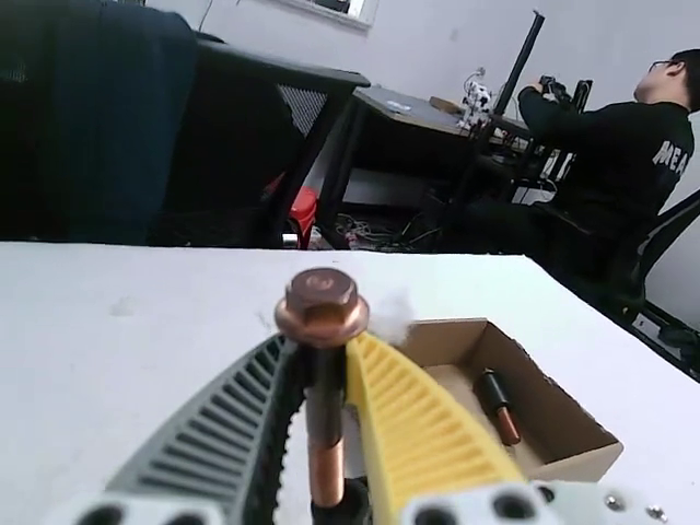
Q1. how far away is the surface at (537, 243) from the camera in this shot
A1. 173.0cm

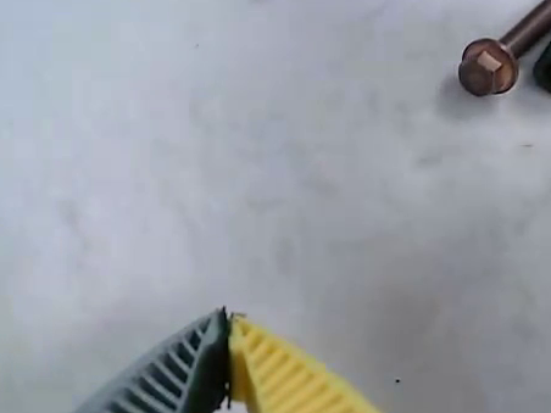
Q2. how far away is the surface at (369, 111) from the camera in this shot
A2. 19.5cm

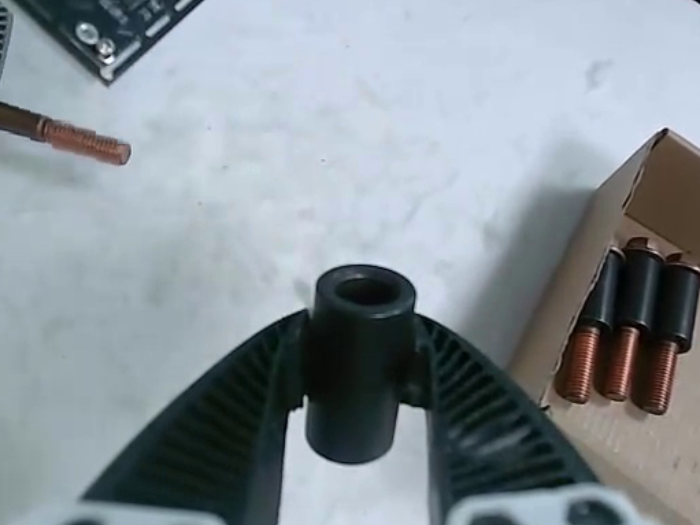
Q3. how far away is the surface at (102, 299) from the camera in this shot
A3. 21.7cm

